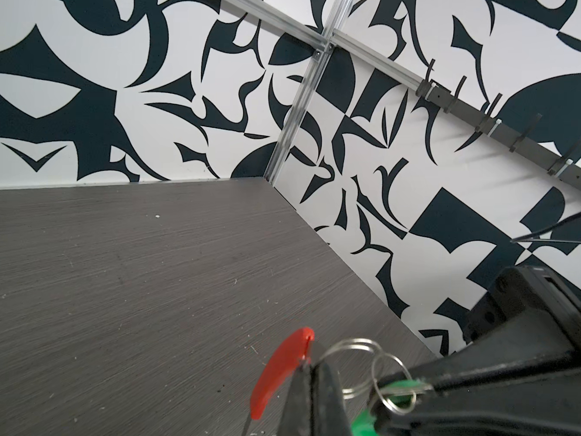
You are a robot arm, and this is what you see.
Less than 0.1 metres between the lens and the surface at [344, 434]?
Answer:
Yes
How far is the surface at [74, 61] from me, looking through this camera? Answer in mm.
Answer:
Maybe 515 millimetres.
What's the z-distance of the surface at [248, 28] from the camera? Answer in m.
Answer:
Its depth is about 0.670 metres.
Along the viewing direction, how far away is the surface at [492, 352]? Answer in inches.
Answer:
4.3 inches, roughly.
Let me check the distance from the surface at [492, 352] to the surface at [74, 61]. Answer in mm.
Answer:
Close to 667 millimetres.
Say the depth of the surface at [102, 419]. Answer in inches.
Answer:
It's 13.7 inches away.
